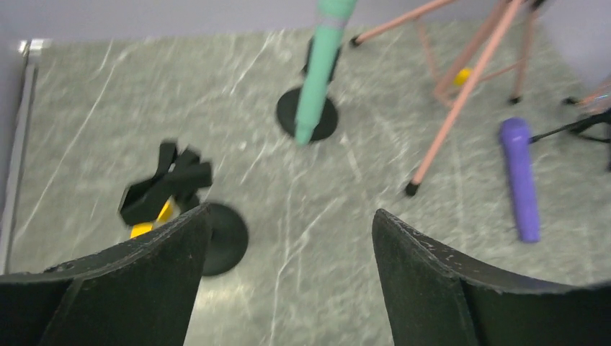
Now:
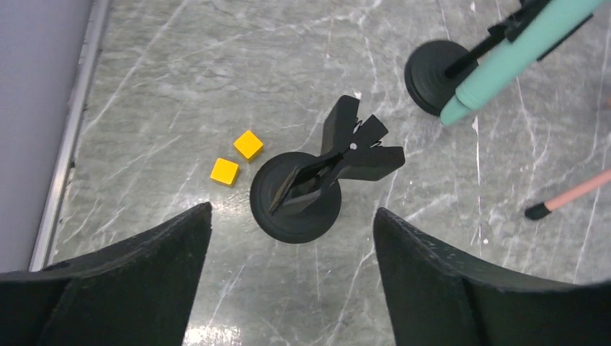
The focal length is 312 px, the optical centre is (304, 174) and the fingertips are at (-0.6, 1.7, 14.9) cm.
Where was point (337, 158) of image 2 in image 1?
[159, 179]
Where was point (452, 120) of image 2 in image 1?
[304, 139]
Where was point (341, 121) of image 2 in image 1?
[164, 158]
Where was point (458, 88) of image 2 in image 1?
[297, 116]
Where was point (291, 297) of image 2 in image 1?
[224, 323]
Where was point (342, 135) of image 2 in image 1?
[165, 166]
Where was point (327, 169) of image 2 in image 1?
[152, 186]
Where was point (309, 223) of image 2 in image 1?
[227, 255]
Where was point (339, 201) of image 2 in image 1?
[245, 230]
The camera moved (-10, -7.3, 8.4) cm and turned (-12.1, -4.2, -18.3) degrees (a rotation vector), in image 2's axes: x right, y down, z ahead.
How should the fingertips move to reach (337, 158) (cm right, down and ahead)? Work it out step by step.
In image 1: (159, 179)
Lens distortion: small
With the camera's turn undone = (159, 179) rotated by (12.1, 4.2, 18.3) degrees = (197, 71)
Shift in x = 197 - 337 = -140 px
Pixels from centre = 197 - 304 = -107 px
Depth = (focal length · move right - pixels from centre · move ahead) / shift = (312 · (-10) - (-107) · 8.4) / (-140) = (-3120 - (-898.8)) / (-140) = -2221.2 / (-140) = 15.9 cm
Right of the camera = (x - centre x) · depth / focal length = (337 - 304) · 15.9 / 312 = 1.7 cm
Down from the camera = (y - centre y) · depth / focal length = (158 - 174) · 15.9 / 312 = -0.8 cm
From the fingertips = (right, down, depth) - fingertips = (1.7, -0.8, 15.9) - (-0.6, 1.7, 14.9) = (2.3, -2.5, 1.0) cm
Between the fingers? no
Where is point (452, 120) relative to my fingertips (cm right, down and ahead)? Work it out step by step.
In image 1: (304, 139)
Lens distortion: small
With the camera's turn undone = (304, 139) rotated by (12.1, 4.2, 18.3) degrees = (350, 76)
Shift in x = 350 - 452 = -102 px
Pixels from centre = 350 - 304 = 46 px
Depth = (focal length · move right - pixels from centre · move ahead) / shift = (312 · (-10) - 46 · 8.4) / (-102) = (-3120 - 386.4) / (-102) = -3506.4 / (-102) = 34.4 cm
Right of the camera ≈ 16.5 cm
Down from the camera ≈ -6.0 cm
From the fingertips = (right, down, depth) - fingertips = (16.5, -6.0, 34.4) - (-0.6, 1.7, 14.9) = (17.1, -7.7, 19.5) cm
Between the fingers? no
